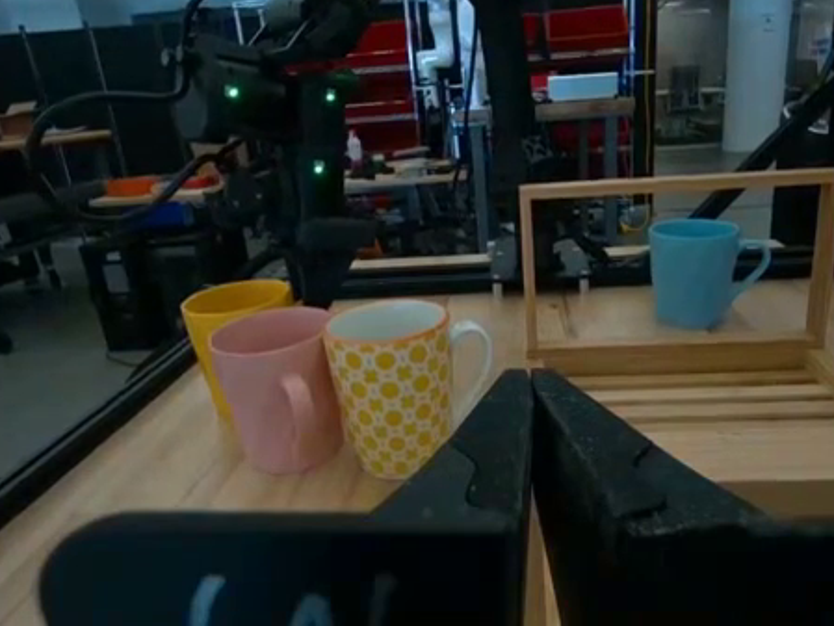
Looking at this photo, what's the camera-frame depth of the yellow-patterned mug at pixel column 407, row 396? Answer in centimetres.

38.3

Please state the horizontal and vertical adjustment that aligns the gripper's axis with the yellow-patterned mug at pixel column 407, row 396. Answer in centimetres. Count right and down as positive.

-5.9, 13.4

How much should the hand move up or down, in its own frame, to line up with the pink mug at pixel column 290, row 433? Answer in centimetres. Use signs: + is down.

17.3

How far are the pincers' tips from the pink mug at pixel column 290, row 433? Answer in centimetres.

34.3

